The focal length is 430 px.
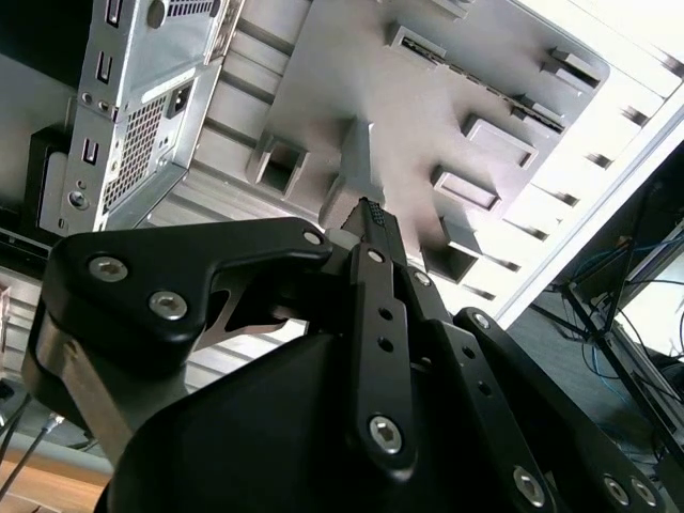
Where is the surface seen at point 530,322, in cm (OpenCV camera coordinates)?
(67.1, 24.5, 149.1)

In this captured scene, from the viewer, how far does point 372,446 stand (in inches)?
2.46

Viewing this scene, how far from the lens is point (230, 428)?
0.206 feet

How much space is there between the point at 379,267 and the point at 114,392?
0.07 m

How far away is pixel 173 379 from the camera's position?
0.08 meters

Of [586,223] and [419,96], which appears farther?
[586,223]

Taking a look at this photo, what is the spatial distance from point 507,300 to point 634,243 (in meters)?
0.96

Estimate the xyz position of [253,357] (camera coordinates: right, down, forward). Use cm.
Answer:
(-9.9, 11.9, 48.3)

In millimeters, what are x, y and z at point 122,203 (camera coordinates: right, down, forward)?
(-142, -32, 274)

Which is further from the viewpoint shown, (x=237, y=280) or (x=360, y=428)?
(x=237, y=280)

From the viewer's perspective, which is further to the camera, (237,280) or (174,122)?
(174,122)

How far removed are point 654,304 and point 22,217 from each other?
5.092 ft

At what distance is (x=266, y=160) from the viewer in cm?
31.5

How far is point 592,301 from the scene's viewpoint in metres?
1.32

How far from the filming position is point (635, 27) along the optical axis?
0.30m

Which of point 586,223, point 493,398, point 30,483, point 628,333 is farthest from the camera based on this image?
point 628,333

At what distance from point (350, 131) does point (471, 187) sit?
0.11 meters

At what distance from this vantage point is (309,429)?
0.07 m

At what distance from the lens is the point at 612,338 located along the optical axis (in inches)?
44.76

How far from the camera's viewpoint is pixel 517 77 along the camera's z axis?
31.2cm

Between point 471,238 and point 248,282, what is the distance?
299 millimetres

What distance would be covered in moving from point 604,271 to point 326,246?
4.665 ft

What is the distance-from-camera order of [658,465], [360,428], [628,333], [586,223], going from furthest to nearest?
[658,465] > [628,333] > [586,223] > [360,428]
